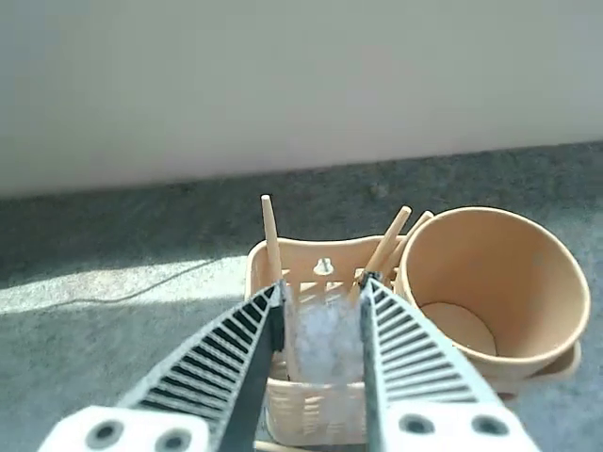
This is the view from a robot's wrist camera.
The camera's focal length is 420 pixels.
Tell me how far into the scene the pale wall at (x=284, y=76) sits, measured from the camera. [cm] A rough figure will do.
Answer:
37 cm
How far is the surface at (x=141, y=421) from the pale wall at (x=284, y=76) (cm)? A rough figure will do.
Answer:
34 cm
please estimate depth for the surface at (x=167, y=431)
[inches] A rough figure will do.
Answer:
3 in
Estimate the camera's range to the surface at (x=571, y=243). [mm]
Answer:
410 mm
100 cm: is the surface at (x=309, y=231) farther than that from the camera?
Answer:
no
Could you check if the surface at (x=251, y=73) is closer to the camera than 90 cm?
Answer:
yes
